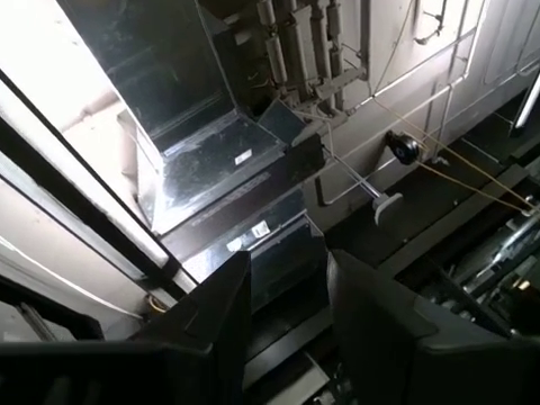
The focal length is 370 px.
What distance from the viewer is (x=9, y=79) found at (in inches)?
35.61

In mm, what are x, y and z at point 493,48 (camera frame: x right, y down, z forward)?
(2177, -1499, 3588)

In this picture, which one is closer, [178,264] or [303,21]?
[178,264]

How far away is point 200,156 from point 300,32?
3.073 ft

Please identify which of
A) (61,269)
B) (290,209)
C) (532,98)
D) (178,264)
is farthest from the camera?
(532,98)

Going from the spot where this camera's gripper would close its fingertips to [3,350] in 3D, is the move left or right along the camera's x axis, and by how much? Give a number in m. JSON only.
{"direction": "left", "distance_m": 0.032}

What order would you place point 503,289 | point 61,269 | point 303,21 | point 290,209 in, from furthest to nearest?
1. point 503,289
2. point 290,209
3. point 61,269
4. point 303,21

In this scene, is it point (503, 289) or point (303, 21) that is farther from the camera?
point (503, 289)

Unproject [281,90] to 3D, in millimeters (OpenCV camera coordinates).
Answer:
(69, -671, 2188)

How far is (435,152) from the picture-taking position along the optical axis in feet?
14.423

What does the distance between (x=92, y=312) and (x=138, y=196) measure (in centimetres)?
124.9

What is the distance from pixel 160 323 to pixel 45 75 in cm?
189.8

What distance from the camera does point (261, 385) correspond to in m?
3.502

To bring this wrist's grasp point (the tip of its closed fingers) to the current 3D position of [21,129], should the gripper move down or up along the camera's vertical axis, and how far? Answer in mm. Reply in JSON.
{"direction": "up", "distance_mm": 218}

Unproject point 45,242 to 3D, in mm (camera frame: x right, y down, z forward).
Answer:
(-1384, 246, 2193)

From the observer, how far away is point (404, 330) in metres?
0.063

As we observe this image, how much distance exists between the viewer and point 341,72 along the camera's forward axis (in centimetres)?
244.8

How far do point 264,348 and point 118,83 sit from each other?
3.041 meters

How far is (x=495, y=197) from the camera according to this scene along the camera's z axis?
399.5 cm

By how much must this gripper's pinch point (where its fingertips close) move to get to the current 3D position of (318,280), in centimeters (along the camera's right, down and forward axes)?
(49.9, 79.5, 370.3)

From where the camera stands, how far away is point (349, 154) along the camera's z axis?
11.311ft

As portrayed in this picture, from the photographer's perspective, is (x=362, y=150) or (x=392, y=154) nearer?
(x=362, y=150)

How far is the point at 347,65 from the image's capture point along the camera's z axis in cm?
251.2

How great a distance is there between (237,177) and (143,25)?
3.605ft

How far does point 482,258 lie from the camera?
379.5 cm

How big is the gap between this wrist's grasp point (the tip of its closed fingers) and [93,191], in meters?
1.317

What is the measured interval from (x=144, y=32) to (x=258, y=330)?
122.15 inches
